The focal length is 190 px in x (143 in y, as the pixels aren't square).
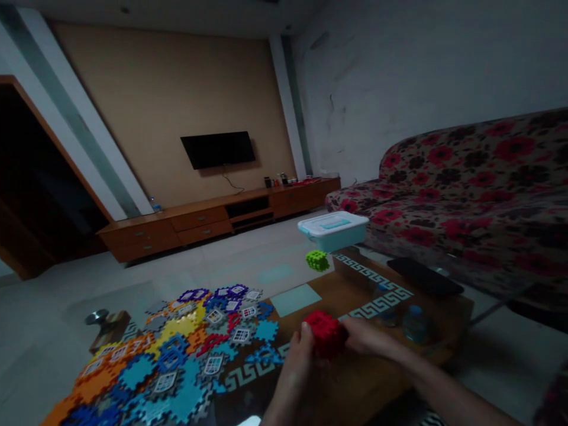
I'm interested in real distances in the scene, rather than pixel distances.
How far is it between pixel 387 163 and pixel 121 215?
268.0cm

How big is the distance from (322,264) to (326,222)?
0.234 metres

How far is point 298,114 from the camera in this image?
2.286 metres

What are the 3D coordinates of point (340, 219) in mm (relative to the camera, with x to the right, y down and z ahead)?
(233, 33, 788)

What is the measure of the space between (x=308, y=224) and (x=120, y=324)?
81.4 cm

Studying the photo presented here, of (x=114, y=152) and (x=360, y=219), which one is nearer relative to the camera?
(x=360, y=219)

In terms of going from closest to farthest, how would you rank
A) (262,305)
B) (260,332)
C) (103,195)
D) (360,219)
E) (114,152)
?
(260,332), (262,305), (360,219), (114,152), (103,195)

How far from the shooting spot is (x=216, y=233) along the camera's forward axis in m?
1.986

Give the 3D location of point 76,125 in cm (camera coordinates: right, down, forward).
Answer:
(-161.7, -90.3, 136.0)

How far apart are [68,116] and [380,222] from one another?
2.437 metres

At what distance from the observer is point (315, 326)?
0.352 m

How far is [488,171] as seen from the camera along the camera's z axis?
1130 mm

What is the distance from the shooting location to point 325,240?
2.316ft

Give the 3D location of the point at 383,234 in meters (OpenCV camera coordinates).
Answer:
(0.581, 0.162, 1.133)

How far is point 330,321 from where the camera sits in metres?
0.356

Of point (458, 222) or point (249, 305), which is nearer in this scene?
point (249, 305)

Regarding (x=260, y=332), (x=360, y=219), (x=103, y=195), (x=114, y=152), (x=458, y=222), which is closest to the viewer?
(x=260, y=332)

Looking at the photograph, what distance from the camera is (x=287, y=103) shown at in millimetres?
2195

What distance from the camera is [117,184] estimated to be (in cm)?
172.6

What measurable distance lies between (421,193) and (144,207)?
8.464ft

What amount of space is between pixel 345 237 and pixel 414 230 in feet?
1.609

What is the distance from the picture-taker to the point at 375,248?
4.278 ft
